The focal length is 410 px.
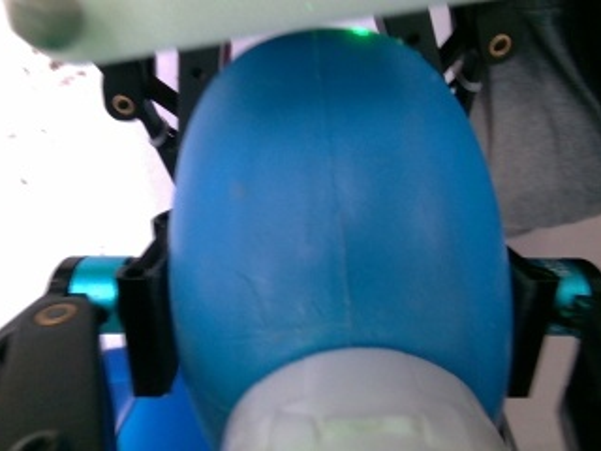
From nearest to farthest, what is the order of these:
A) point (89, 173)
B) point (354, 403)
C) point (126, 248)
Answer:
point (354, 403), point (89, 173), point (126, 248)

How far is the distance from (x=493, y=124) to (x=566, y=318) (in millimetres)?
354

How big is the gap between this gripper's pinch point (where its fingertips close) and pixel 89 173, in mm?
225

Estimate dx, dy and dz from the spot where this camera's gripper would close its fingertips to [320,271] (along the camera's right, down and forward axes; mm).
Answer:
(-1, 0, -47)

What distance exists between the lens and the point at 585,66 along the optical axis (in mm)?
346

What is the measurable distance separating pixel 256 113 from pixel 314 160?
0.01m

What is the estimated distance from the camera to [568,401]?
73mm

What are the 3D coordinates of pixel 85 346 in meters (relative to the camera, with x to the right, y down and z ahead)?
(-0.034, 0.019, 0.062)

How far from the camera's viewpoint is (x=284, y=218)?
0.07m

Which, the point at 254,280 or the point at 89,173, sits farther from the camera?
the point at 89,173

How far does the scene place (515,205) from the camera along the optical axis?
404 millimetres

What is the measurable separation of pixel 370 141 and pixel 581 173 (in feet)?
1.29

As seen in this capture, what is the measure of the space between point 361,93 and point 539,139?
0.37 meters

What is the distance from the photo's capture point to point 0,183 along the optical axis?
0.909 feet

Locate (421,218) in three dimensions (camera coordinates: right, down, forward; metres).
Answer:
(0.020, -0.001, 0.069)

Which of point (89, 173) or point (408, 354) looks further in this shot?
point (89, 173)

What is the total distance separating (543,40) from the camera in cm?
36.3

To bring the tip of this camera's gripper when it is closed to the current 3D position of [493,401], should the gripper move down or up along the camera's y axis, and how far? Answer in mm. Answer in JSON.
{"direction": "down", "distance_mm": 23}

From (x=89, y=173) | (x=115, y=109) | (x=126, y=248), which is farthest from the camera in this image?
(x=126, y=248)

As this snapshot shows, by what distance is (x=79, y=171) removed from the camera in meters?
0.28

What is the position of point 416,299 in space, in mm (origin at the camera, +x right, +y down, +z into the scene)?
(19, 12, 67)

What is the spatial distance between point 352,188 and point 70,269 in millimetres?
62

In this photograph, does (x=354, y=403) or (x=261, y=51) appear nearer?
(x=354, y=403)

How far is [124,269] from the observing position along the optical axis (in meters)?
0.08

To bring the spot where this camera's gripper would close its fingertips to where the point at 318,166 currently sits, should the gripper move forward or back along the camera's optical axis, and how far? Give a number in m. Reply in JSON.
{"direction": "back", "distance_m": 0.044}

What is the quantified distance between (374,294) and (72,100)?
0.870 feet

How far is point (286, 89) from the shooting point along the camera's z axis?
7.5 cm
